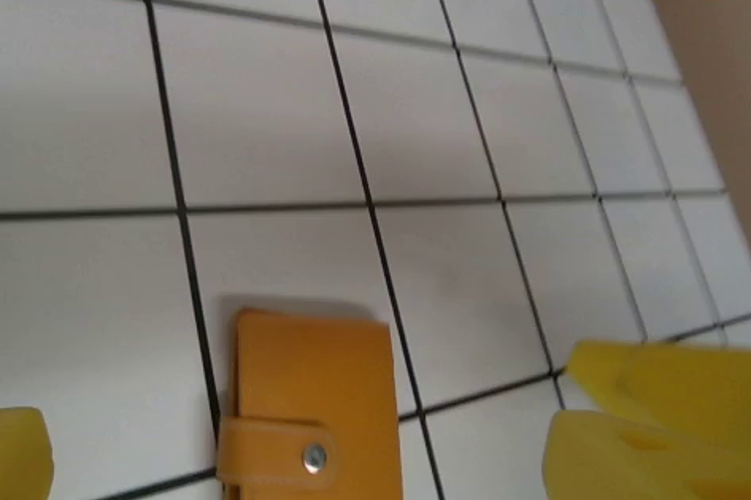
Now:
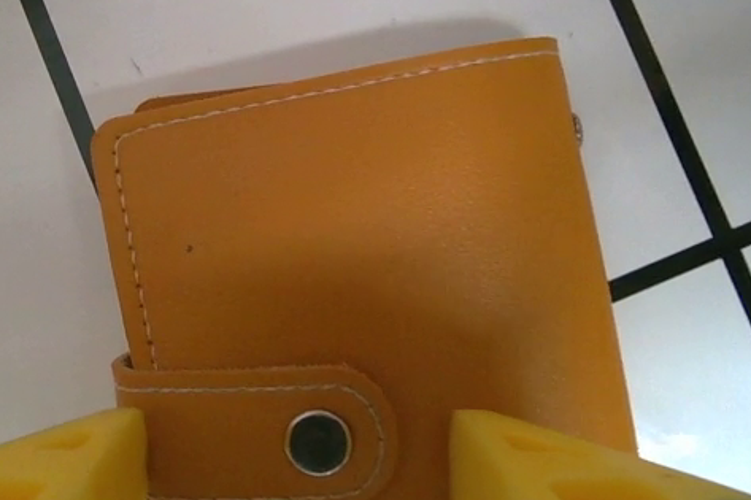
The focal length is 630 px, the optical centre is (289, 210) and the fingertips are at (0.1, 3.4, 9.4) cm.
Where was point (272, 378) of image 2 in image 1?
[299, 426]
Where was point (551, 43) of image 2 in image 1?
[387, 325]
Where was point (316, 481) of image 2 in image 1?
[312, 474]
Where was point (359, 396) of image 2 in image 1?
[330, 440]
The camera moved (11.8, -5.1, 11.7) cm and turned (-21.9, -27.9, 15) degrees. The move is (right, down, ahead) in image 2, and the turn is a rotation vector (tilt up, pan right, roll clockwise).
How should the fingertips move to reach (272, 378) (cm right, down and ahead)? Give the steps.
In image 1: (299, 426)
Lens distortion: small
Without the rotation = (299, 426) rotated by (21.9, 27.9, -15) degrees = (657, 133)
Shift in x = 657 - 272 = 385 px
Pixels from centre = 657 - 289 = 368 px
Depth = (focal length × move right - pixels from centre × move ahead) / shift = (630 × 11.8 - 368 × 11.7) / 385 = (7434 - 4305.6) / 385 = 3128.4 / 385 = 8.1 cm
Right of the camera = (x - centre x) × depth / focal length = (272 - 289) × 8.1 / 630 = -0.2 cm
Down from the camera = (y - centre y) × depth / focal length = (378 - 210) × 8.1 / 630 = 2.2 cm
Offset = (right, down, depth) - fingertips = (-0.2, 2.2, 8.1) - (0.1, 3.4, 9.4) = (-0.3, -1.2, -1.3) cm
Is that point where the fingertips would close? maybe
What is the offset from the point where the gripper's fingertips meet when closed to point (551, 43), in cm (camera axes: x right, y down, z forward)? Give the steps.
In image 1: (387, 325)
Lens distortion: small
Without the rotation = (387, 325) rotated by (21.9, 27.9, -15) degrees = (764, -9)
Shift in x = 764 - 551 = 213 px
Pixels from centre = 764 - 289 = 475 px
Depth = (focal length × move right - pixels from centre × move ahead) / shift = (630 × 11.8 - 475 × 11.7) / 213 = (7434 - 5557.5) / 213 = 1876.5 / 213 = 8.8 cm
Right of the camera = (x - centre x) × depth / focal length = (551 - 289) × 8.8 / 630 = 3.7 cm
Down from the camera = (y - centre y) × depth / focal length = (43 - 210) × 8.8 / 630 = -2.3 cm
Offset = (right, down, depth) - fingertips = (3.7, -2.3, 8.8) - (0.1, 3.4, 9.4) = (3.6, -5.7, -0.6) cm
Is that point where the fingertips would close? no
